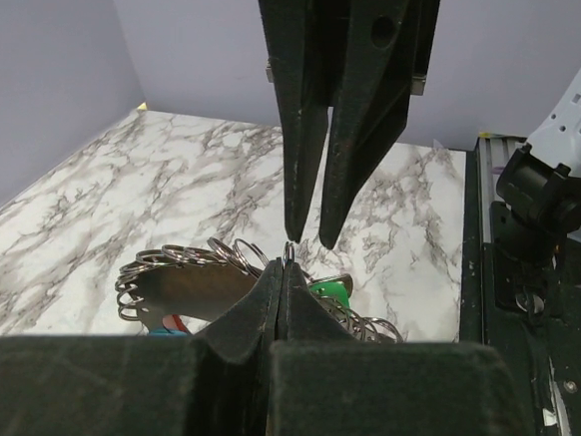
Prompt: Please give distance of the surface at 395,254 from the surface at 324,55. Report lengths in centimetres. Round it. Tell me briefly.
Response: Approximately 40 centimetres.

Prompt: Please give distance of the surface at 552,74 from the surface at 526,311. Report lengths in centimetres. Round it. Tell me briefly.
Response: Approximately 43 centimetres.

Prompt: Please give distance of the surface at 565,350 from the surface at 5,333. Report lengths in centimetres. Round it. Tell me briefly.
Response: Approximately 62 centimetres.

Prompt: farther from camera: the surface at 552,74 or the surface at 324,55? Answer in a sentence.
Response: The more distant is the surface at 552,74.

Prompt: How far does the surface at 526,311 lie from the point of view of this shot? Report lengths in centimetres. Round it. Tell me briefly.
Response: Depth: 43 centimetres.

Prompt: farther from camera: the surface at 474,274 or the surface at 565,350? Answer in a sentence.
Response: I think the surface at 474,274.

